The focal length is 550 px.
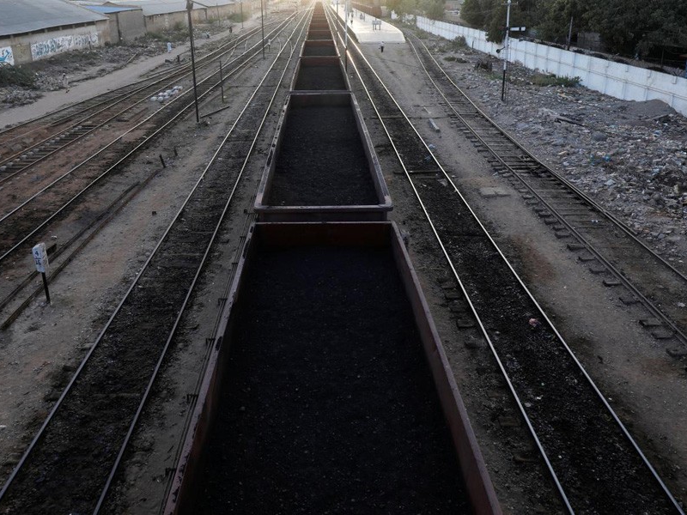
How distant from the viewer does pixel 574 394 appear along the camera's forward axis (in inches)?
299

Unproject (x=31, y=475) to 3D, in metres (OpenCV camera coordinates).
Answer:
(-3.56, 2.48, 6.18)

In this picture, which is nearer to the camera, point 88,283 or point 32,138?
point 88,283

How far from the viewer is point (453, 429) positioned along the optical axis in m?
5.28

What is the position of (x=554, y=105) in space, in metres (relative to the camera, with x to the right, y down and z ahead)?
(9.38, -6.78, 24.48)

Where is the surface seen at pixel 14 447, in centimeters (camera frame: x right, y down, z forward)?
(-402, 232, 660)

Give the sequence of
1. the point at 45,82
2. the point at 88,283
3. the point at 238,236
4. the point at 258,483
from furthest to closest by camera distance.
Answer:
the point at 45,82 → the point at 238,236 → the point at 88,283 → the point at 258,483

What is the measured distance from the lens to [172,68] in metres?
36.1

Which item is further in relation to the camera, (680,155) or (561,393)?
(680,155)

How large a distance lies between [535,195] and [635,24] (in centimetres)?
2202

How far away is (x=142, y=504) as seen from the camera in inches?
232

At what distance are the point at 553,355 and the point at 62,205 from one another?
11.8 metres

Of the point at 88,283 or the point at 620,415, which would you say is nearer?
the point at 620,415

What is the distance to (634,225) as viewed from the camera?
1293cm

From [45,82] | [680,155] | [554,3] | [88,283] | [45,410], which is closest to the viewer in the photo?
[45,410]

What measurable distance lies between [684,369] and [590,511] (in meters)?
3.43

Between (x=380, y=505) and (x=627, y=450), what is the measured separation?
3672mm

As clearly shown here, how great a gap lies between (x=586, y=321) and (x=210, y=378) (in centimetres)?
675

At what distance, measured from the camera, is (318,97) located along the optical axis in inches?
770

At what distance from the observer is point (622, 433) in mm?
6928

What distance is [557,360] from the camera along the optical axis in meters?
8.28

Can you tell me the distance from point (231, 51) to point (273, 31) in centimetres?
2008

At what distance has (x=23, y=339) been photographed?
8.67m
